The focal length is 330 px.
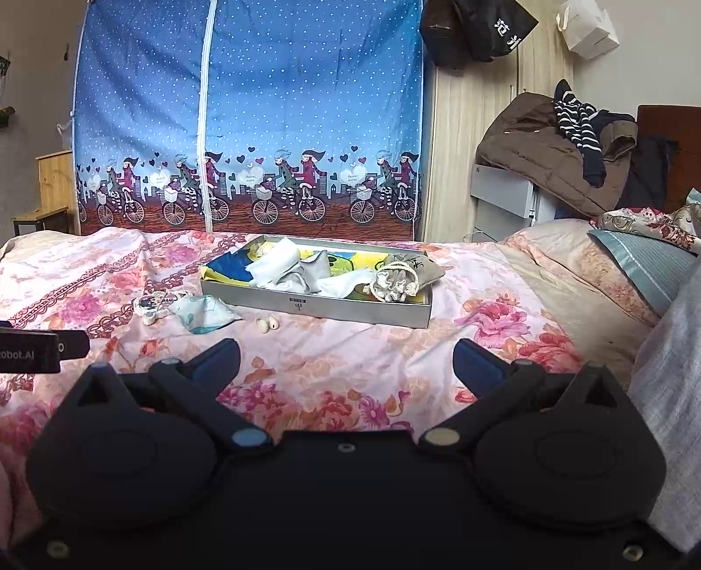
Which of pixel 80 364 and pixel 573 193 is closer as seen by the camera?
pixel 80 364

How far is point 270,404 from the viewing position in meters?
0.278

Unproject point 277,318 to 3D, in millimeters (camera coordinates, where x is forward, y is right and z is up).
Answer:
(409, -90, -53)

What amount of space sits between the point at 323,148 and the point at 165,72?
73.3cm

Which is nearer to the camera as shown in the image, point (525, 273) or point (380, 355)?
point (380, 355)

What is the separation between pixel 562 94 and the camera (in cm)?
92.2

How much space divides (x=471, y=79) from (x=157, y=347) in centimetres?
125.7

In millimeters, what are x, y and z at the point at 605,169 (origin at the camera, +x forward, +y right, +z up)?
(655, 708, 298)

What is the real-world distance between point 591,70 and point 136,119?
1.874m

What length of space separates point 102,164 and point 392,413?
1434 mm

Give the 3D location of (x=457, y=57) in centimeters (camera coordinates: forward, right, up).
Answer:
(91.8, 38.6, 77.7)

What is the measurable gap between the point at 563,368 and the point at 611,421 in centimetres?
34.3

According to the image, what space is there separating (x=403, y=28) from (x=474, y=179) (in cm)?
65.6

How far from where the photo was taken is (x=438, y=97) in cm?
102.7

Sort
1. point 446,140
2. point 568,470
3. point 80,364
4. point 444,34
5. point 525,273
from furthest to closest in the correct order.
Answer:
point 446,140 → point 444,34 → point 525,273 → point 80,364 → point 568,470

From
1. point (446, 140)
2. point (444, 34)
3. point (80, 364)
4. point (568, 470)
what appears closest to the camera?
point (568, 470)

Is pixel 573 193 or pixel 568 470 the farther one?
pixel 573 193

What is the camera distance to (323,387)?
0.306 meters

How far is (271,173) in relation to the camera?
111.3 cm

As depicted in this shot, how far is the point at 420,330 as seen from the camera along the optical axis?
402 mm

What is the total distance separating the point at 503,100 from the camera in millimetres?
1019

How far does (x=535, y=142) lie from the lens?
32.67 inches

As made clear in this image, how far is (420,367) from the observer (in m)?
0.338
